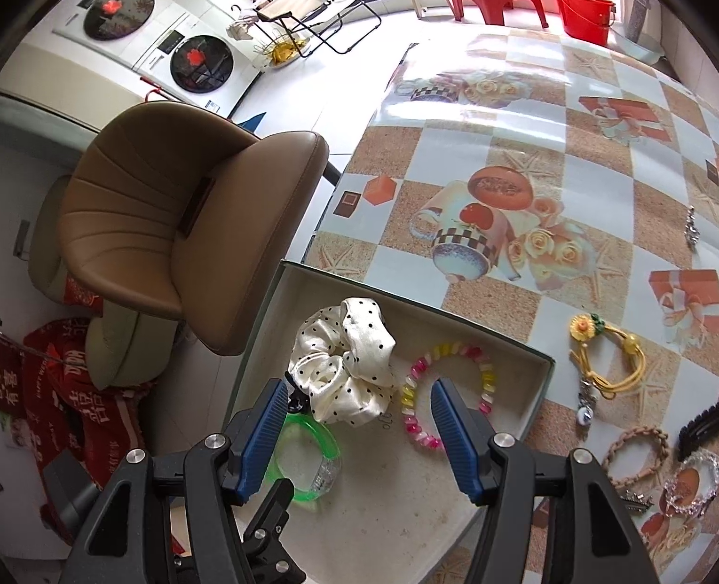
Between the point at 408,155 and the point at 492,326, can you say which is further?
the point at 408,155

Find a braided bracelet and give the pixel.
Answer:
(639, 451)

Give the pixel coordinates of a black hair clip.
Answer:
(705, 423)

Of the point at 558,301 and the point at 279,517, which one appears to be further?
the point at 558,301

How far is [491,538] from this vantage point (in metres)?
0.04

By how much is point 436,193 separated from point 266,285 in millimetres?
374

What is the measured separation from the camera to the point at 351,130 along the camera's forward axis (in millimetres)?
1100

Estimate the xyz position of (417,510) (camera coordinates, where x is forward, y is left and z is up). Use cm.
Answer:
(16.4, -4.3, -15.9)

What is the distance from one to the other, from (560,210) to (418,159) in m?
0.13

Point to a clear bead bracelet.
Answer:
[695,479]

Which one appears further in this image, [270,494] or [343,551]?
[343,551]

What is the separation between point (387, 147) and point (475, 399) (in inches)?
9.18

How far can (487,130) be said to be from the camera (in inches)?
8.38

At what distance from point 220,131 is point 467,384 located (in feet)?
2.38

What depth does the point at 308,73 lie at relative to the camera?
55.57 inches

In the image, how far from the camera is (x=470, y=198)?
21.0 cm

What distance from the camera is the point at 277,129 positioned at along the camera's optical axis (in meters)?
1.36

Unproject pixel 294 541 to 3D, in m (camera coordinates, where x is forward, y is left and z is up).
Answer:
(0.198, 0.064, -0.240)

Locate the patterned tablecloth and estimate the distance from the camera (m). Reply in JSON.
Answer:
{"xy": [531, 146], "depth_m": 0.192}

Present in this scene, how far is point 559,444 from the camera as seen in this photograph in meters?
0.14

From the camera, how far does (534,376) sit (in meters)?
0.16

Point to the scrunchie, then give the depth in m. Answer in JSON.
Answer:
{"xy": [343, 357], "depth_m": 0.183}

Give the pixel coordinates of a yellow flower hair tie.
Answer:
[606, 353]
